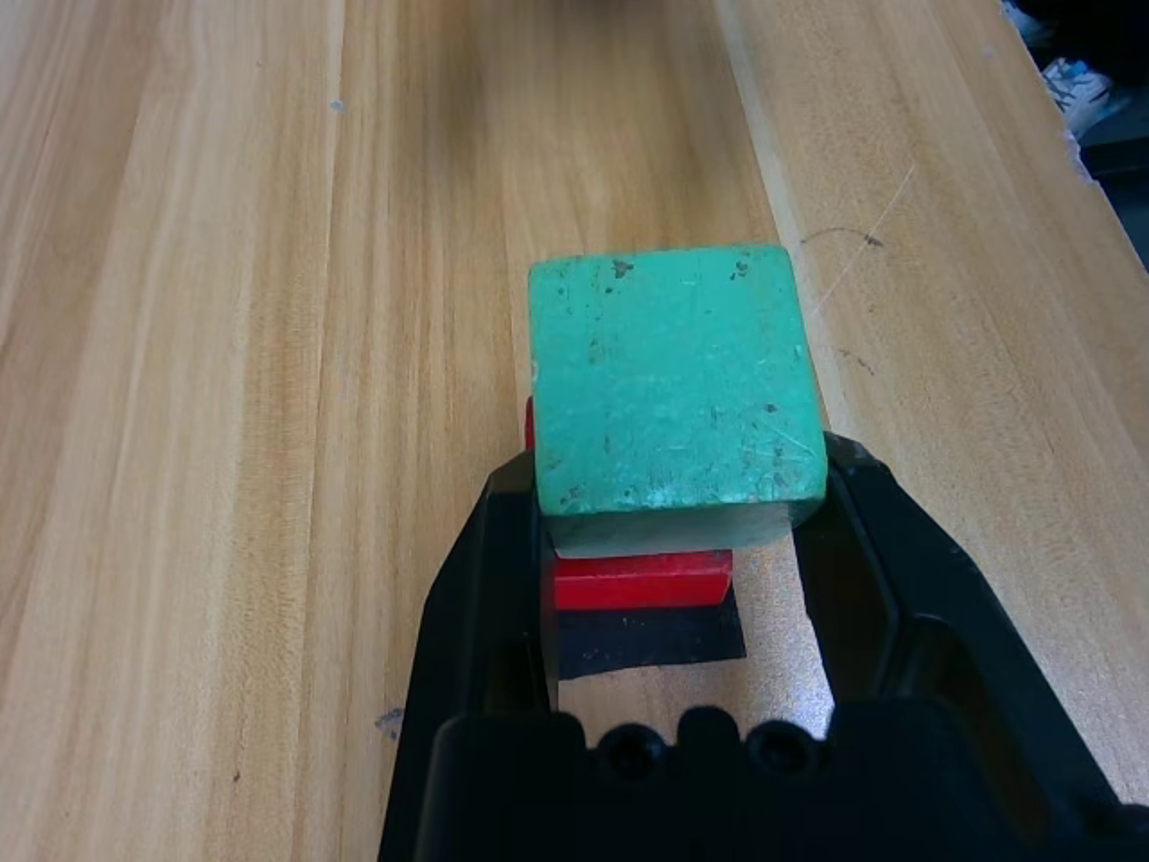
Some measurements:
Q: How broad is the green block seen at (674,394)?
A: About 0.039 m.
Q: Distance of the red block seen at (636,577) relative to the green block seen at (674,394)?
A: That's roughly 0.050 m.
